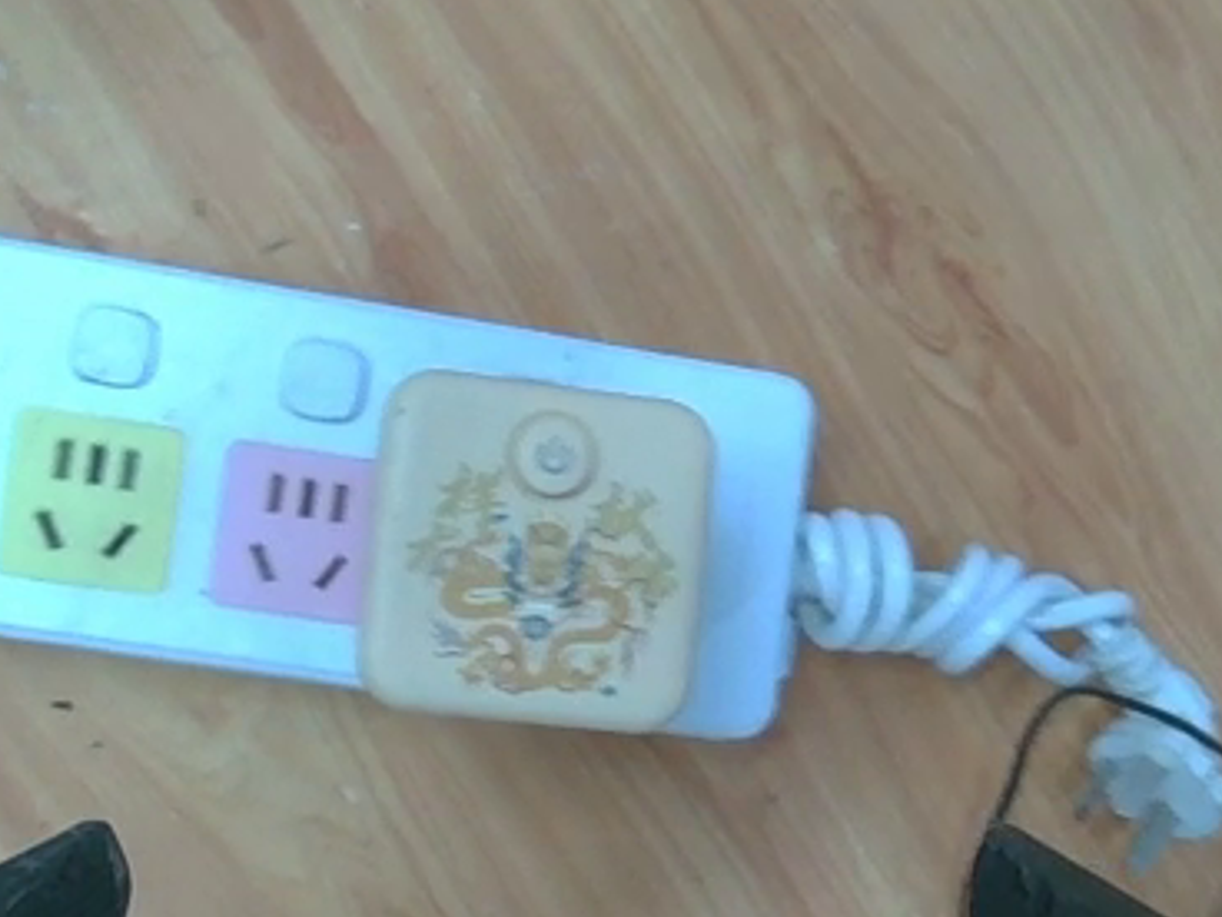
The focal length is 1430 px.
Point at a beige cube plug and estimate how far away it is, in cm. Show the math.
Position in the image: (529, 609)
Endpoints: (521, 718), (556, 388)
Span in pixels = √((556 − 521)² + (718 − 388)²) = 332 px
Physical span ≈ 5.5 cm
Depth = focal length × physical span ÷ span in pixels = 1430 × 5.5 ÷ 332 = 23.7 cm
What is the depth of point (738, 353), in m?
0.335
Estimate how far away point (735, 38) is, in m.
0.336
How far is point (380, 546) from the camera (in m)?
0.234
